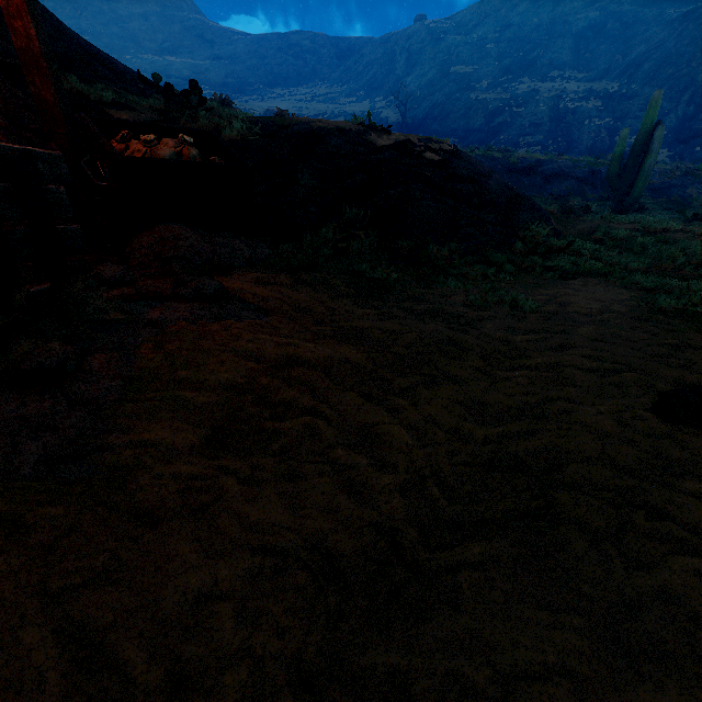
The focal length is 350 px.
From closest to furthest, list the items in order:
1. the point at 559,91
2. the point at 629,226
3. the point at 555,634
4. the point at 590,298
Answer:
the point at 555,634, the point at 590,298, the point at 629,226, the point at 559,91

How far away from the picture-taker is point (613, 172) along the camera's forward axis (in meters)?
13.5

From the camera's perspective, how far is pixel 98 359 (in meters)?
1.81

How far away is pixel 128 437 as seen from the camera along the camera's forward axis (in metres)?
1.42

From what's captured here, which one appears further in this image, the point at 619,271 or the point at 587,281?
the point at 619,271

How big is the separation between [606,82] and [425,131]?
22.8m

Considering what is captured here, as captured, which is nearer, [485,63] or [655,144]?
[655,144]

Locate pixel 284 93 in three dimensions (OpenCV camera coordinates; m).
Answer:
(-15.09, -58.49, 79.81)

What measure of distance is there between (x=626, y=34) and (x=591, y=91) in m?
18.1

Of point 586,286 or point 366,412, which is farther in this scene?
point 586,286

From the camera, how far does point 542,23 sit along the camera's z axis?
58.3 m

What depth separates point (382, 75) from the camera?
7231cm

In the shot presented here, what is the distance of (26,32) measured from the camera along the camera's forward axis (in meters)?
3.46

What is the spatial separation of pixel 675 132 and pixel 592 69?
24339 mm

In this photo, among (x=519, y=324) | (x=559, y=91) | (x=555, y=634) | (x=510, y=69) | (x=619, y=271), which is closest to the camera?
(x=555, y=634)

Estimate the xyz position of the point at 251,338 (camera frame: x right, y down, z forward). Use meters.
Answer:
(-0.61, -0.08, 2.16)

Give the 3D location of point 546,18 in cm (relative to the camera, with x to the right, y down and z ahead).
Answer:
(3253, -5531, 5831)

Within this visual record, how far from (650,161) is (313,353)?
1686 cm

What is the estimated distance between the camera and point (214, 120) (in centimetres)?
595

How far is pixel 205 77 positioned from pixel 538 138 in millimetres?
76283

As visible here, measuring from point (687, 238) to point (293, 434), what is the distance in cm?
973

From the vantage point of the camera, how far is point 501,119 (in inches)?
1679

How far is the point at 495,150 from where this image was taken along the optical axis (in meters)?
23.6
